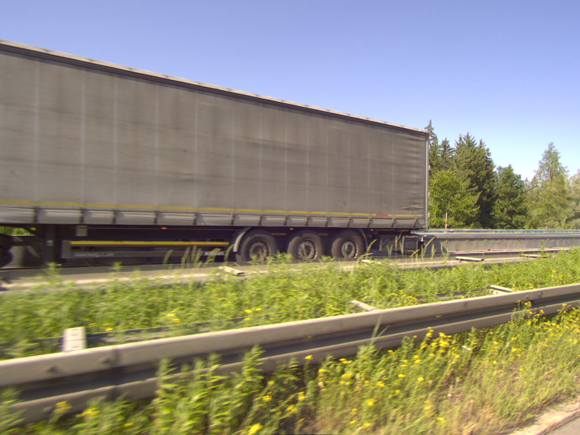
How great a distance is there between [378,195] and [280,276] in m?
7.13

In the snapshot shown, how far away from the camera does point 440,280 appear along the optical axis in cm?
383

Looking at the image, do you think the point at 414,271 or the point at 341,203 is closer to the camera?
the point at 414,271

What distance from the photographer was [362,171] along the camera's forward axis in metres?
9.68

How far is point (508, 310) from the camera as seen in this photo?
349cm

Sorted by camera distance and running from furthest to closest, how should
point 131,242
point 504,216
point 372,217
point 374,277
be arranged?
point 504,216 > point 372,217 > point 131,242 > point 374,277

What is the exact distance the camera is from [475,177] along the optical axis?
67.2 metres

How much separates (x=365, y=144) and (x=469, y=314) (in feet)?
23.1

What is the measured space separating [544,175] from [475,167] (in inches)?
1040

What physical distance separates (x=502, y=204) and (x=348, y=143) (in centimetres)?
6892

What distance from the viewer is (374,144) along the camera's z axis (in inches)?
388

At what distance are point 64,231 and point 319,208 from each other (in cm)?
547

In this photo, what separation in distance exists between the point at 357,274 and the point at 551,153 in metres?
43.8

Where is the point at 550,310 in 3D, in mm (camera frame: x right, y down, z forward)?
(2929, 999, 3873)

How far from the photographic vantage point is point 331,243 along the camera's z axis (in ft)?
30.7

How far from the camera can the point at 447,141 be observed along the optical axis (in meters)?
11.2

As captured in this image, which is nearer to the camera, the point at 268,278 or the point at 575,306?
the point at 268,278

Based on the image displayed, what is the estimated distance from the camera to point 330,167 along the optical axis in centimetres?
917

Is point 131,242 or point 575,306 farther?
point 131,242

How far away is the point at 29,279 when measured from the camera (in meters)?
3.17

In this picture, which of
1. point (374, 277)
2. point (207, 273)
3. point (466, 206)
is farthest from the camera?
point (466, 206)

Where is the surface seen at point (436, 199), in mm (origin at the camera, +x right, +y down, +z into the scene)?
(4615, -556, 11041)

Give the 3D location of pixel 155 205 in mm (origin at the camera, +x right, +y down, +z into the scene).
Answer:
(-2671, -228, 7272)
